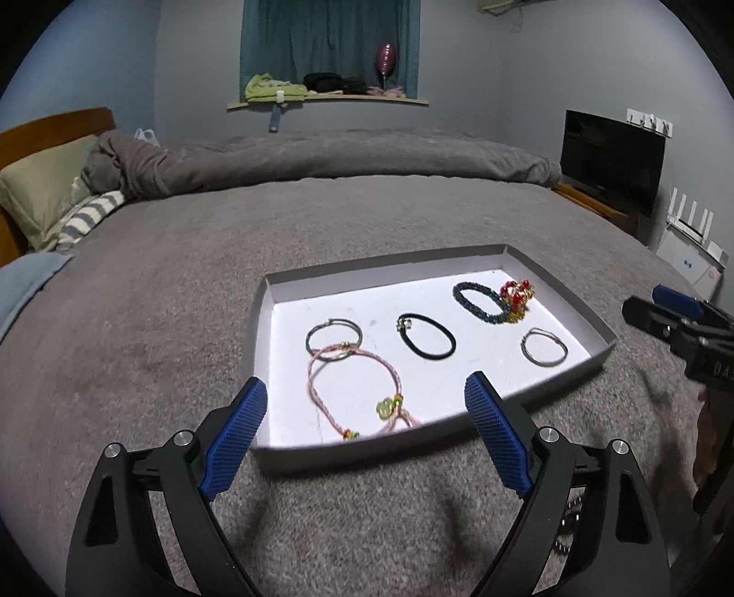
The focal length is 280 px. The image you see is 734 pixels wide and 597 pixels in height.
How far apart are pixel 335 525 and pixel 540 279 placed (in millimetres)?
302

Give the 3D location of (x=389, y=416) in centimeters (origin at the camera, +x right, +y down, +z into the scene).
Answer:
(1.5, 7.4, 17.5)

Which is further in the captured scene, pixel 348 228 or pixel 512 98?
pixel 512 98

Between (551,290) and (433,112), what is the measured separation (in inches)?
94.59

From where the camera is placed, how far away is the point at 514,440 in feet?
0.227

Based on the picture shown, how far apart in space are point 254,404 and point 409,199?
56.2 cm

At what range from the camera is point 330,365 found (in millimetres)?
216

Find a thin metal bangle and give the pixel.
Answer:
[333, 338]

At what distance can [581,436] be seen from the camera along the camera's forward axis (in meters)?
0.143

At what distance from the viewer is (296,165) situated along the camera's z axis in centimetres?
71.1

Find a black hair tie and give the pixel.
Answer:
(426, 342)

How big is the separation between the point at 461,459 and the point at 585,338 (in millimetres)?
181

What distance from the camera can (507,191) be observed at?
713 millimetres

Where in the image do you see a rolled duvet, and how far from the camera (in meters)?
(320,160), 0.721 meters

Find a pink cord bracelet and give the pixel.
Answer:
(355,395)

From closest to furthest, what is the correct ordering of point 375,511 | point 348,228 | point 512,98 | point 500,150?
point 375,511, point 348,228, point 500,150, point 512,98

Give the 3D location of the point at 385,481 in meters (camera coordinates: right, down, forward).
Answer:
(0.010, 0.100, 0.137)

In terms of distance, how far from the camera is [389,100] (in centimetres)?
188.3

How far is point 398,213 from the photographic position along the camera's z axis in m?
0.507

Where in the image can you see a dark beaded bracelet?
(477, 302)

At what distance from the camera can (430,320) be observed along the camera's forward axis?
0.257 metres

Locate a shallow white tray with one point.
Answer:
(601, 331)
